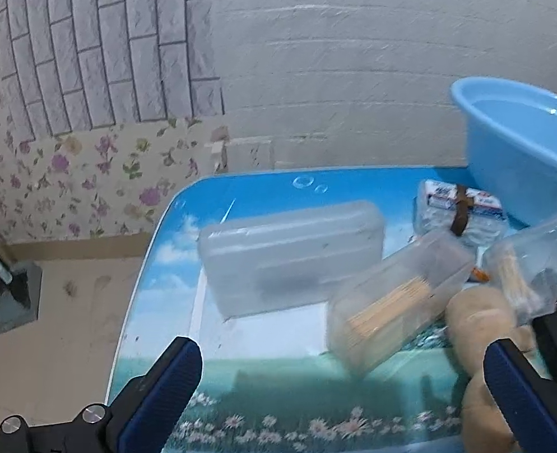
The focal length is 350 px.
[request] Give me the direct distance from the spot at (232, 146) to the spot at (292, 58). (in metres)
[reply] about 0.261 m
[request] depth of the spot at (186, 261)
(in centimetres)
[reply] about 28.0 cm
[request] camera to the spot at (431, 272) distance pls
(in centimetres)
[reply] about 17.9 cm
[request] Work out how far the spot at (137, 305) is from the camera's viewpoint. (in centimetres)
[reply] about 24.8 cm
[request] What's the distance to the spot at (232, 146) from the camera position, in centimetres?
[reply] about 83.6 cm
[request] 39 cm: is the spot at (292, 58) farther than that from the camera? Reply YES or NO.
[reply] YES
